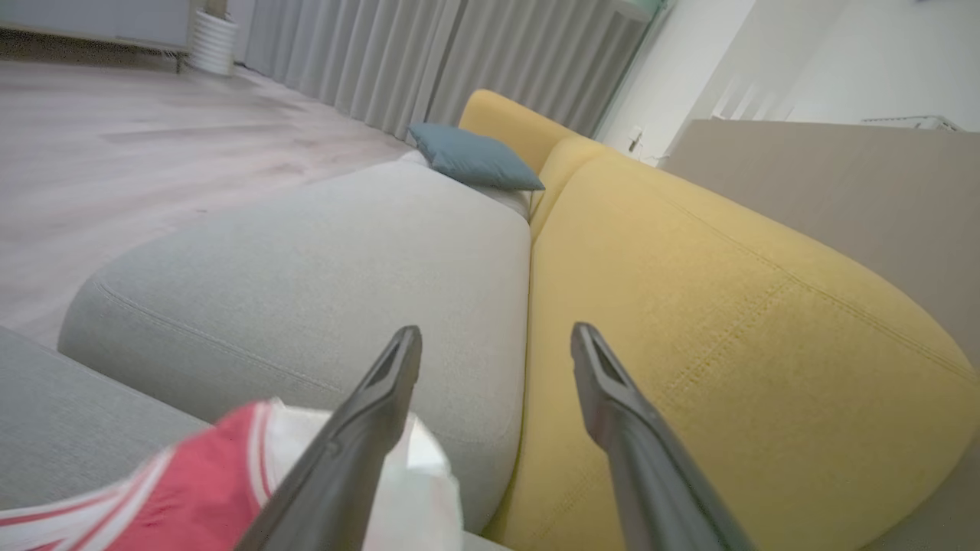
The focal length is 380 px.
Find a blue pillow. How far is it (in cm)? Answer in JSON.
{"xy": [471, 158], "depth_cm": 141.8}
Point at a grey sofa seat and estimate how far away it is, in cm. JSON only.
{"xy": [249, 311], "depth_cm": 43.1}
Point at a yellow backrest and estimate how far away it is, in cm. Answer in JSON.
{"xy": [808, 379], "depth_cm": 28.0}
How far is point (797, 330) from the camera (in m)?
0.280
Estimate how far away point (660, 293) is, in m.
0.372
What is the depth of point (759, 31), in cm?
121.8
